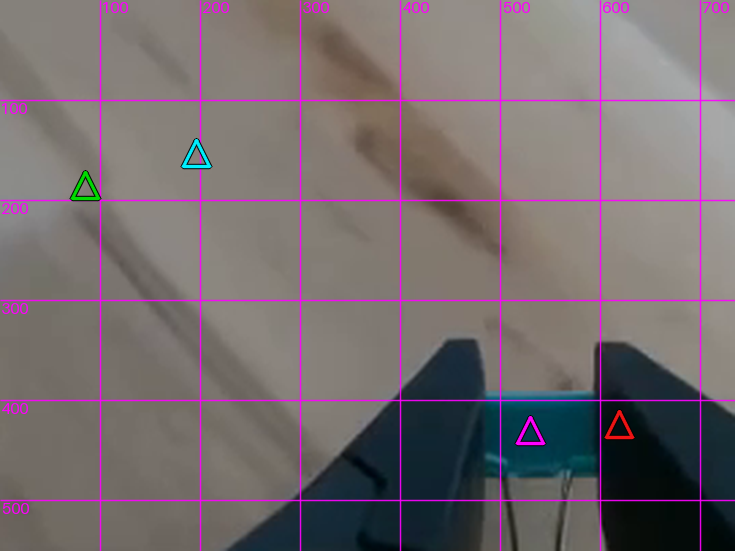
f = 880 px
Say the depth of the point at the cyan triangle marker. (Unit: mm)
136 mm
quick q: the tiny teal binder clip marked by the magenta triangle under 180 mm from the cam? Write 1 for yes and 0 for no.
1
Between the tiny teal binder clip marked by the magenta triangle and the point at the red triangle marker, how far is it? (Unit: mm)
21 mm
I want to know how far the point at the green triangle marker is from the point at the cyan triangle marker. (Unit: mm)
17 mm
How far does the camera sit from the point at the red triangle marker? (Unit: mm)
84 mm
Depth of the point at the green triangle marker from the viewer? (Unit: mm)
133 mm
